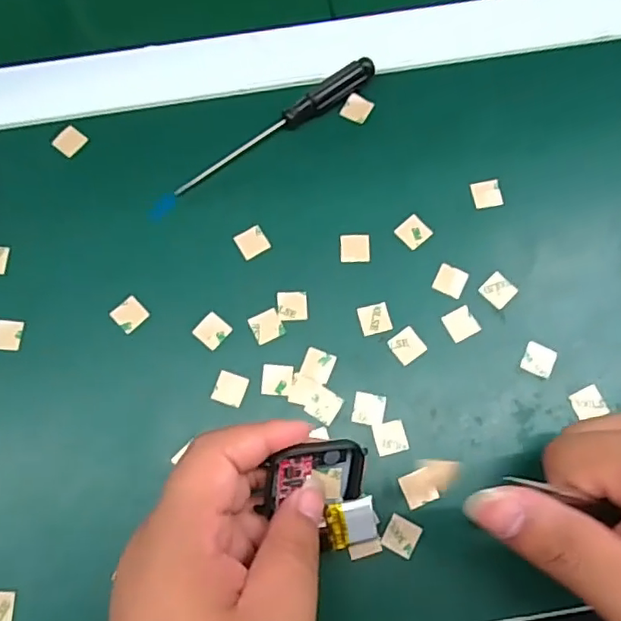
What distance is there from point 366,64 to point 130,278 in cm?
17.9

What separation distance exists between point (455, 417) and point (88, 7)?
79.5 cm

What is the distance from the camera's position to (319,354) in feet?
0.963

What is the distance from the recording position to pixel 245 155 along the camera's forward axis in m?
0.328

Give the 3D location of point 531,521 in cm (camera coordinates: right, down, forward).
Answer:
(7.6, 7.3, 19.5)

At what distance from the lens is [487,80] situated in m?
0.352

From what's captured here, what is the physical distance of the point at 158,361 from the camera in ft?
0.972

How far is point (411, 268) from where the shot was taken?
0.307m

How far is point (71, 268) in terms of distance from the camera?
31.3cm

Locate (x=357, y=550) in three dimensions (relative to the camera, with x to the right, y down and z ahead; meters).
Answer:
(0.022, 0.113, 0.267)

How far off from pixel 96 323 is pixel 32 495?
90 millimetres

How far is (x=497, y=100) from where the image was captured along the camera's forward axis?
0.346 metres

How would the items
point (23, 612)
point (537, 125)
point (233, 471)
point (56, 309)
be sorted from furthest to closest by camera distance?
point (537, 125), point (56, 309), point (23, 612), point (233, 471)

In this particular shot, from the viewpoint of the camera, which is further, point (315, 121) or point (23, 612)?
point (315, 121)

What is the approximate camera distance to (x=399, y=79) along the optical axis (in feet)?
1.106

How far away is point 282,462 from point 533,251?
0.178m

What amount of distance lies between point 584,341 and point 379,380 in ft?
0.351

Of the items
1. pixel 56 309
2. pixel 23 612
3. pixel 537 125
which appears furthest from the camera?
pixel 537 125

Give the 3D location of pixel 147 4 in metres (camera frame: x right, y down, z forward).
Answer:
(-0.233, -0.438, 0.830)

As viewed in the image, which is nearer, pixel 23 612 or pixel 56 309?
pixel 23 612

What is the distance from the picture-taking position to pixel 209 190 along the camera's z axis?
12.68 inches

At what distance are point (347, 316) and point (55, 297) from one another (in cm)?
15.8
